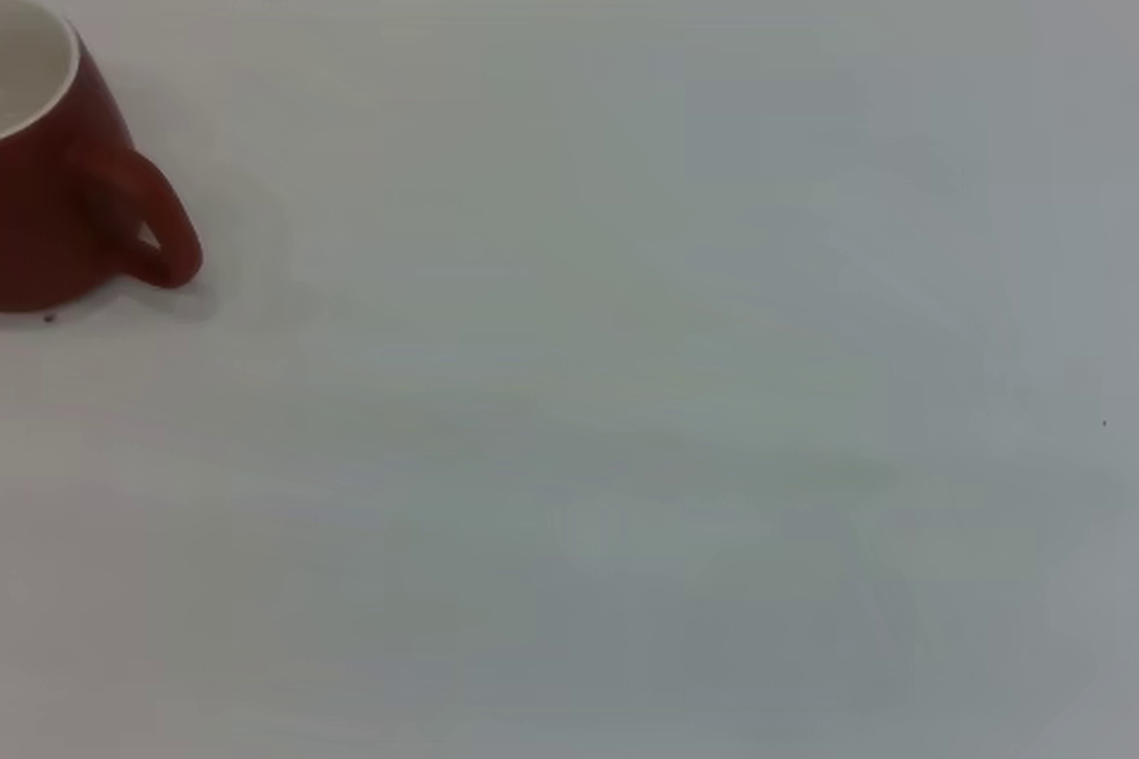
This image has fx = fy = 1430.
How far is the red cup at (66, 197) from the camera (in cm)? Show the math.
Physical size ≈ 10.4 cm
Opposite edges: (66, 20), (66, 303)
Size in pixels = 303 - 20 = 283 px
Distance = focal length × physical size / size in pixels = 1430 × 10.4 / 283 = 52.6 cm
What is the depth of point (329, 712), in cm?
48.1
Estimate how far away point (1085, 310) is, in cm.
59.0
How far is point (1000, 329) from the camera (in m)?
0.582
